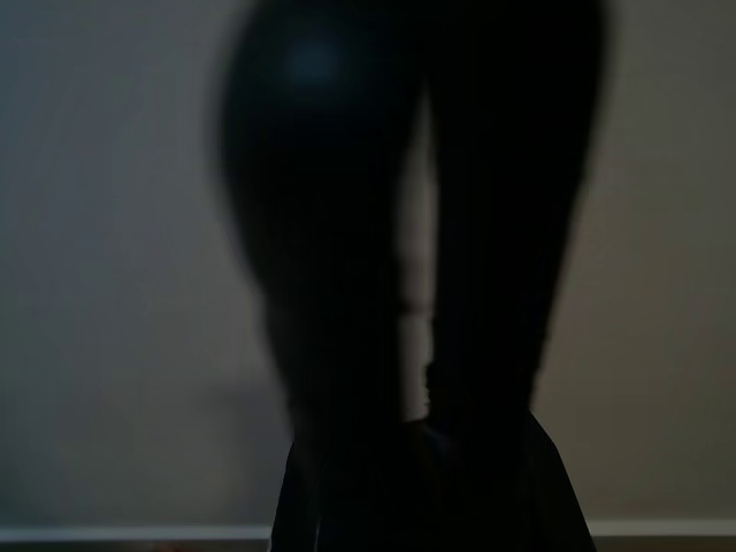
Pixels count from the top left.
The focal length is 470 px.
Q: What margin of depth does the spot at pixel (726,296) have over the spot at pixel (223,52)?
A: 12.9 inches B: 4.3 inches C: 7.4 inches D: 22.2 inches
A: B
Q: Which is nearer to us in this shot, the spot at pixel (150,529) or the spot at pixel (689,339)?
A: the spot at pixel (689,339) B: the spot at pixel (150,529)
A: A
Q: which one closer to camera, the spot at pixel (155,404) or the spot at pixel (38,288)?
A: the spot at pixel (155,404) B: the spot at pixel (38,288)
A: B
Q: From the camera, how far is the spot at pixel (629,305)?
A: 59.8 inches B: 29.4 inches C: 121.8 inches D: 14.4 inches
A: D
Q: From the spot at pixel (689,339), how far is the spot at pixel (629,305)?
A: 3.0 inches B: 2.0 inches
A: A
